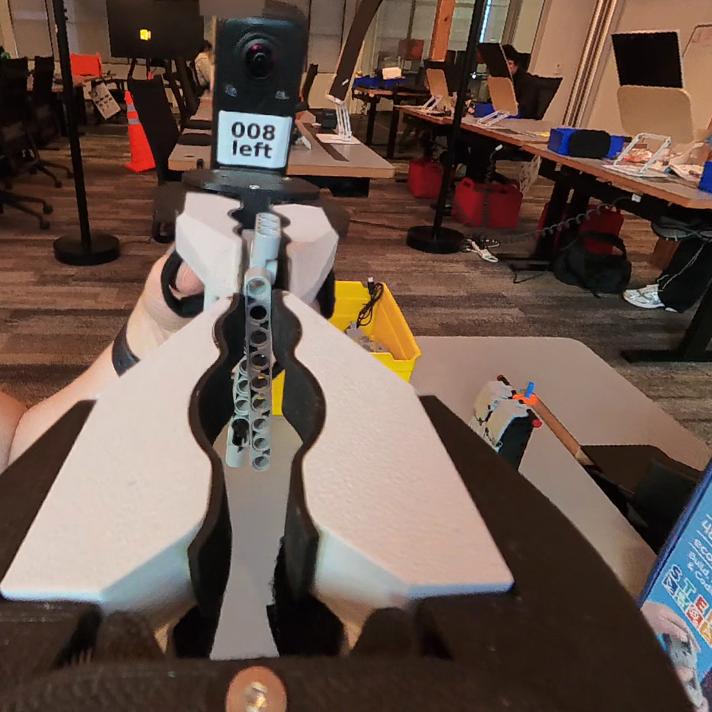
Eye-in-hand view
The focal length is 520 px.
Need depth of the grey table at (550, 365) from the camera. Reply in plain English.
Maybe 85 centimetres.
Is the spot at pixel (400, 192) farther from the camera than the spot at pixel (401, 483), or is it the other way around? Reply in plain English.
I think the spot at pixel (400, 192).
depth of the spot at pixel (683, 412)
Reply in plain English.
219 centimetres from the camera.
